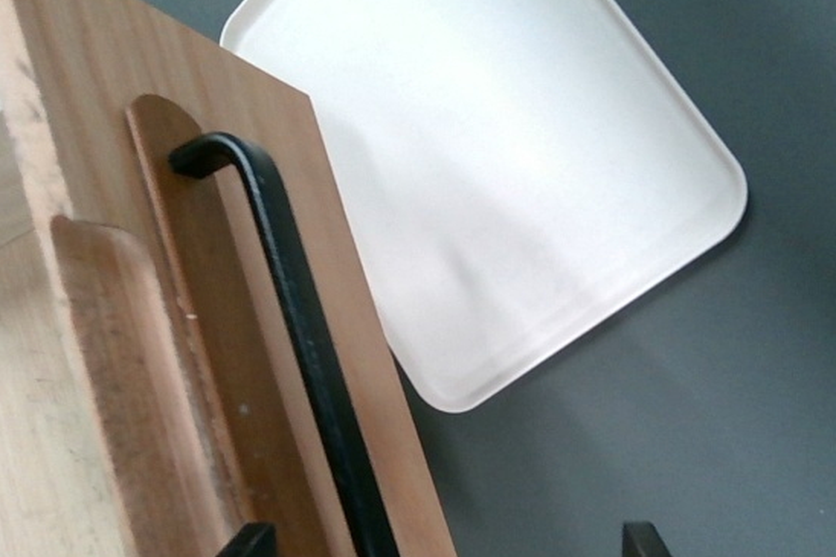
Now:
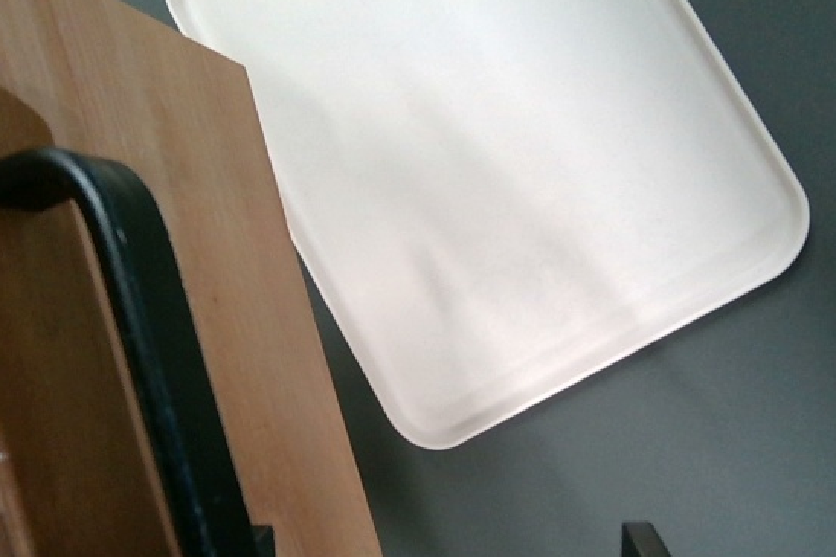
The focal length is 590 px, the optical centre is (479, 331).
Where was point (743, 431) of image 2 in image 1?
[714, 372]
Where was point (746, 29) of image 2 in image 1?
[683, 43]
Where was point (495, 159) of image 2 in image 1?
[491, 166]
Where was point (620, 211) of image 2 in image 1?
[595, 198]
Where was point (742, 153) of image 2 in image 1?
[689, 141]
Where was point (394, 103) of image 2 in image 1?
[407, 129]
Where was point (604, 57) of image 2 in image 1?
[572, 76]
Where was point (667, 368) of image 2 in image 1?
[645, 324]
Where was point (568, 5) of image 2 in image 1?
[540, 38]
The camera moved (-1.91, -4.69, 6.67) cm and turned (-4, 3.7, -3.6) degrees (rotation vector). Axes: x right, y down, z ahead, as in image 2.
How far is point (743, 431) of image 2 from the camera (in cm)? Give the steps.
Same point in image 1: (714, 372)
Lens distortion: small
With the camera's turn undone = (714, 372) rotated by (4, -3.7, 3.6) degrees = (669, 343)
Disparity in y = 343 - 431 = -88 px
Pixels from centre = 343 - 331 = 12 px
Depth = (focal length * move down - pixels from centre * move ahead) / disparity = (590 * (-4.69) - 12 * 6.67) / (-88) = (-2767.1 - 80.04) / (-88) = -2847.14 / (-88) = 32.4 cm
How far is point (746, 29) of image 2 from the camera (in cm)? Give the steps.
Same point in image 1: (683, 43)
Lens distortion: small
With the camera's turn undone = (683, 43) rotated by (4, -3.7, 3.6) degrees = (667, 10)
Disparity in x = 667 - 746 = -79 px
Pixels from centre = 667 - 479 = 188 px
Depth = (focal length * move right - pixels from centre * move ahead) / disparity = (590 * (-1.91) - 188 * 6.67) / (-79) = (-1126.9 - 1253.96) / (-79) = -2380.86 / (-79) = 30.1 cm
